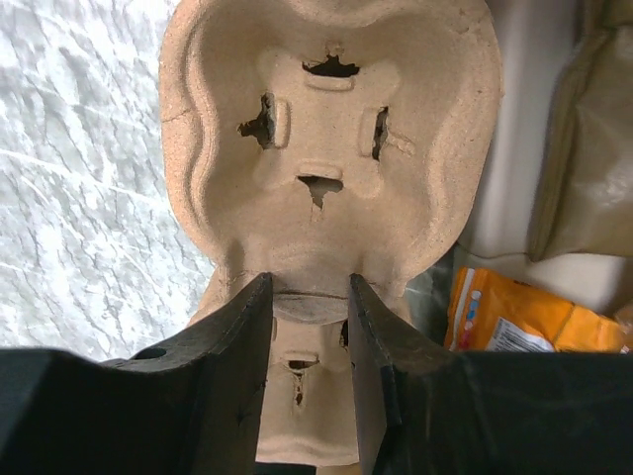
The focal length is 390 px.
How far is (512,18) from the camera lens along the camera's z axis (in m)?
0.164

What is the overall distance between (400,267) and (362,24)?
0.083 meters

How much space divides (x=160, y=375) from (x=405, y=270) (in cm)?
10.8

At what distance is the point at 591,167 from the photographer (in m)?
0.167

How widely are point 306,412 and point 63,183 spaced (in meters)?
0.189

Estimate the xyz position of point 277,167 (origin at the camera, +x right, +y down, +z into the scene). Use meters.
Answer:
(-0.020, -0.029, 0.167)

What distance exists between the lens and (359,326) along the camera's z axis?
10.3cm

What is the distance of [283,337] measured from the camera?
21.0 cm

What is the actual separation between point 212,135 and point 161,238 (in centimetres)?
13.2

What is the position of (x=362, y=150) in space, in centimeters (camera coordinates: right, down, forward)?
(1.6, -3.5, 16.4)

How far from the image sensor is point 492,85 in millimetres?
114

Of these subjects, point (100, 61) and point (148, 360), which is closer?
point (148, 360)

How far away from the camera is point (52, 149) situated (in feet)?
0.708

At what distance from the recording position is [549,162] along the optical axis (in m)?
0.178

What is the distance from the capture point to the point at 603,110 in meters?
0.159

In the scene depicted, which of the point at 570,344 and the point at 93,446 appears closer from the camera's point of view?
the point at 93,446

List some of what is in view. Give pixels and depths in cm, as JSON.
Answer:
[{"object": "moulded brown pulp cup carrier", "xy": [326, 148], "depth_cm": 16.6}]
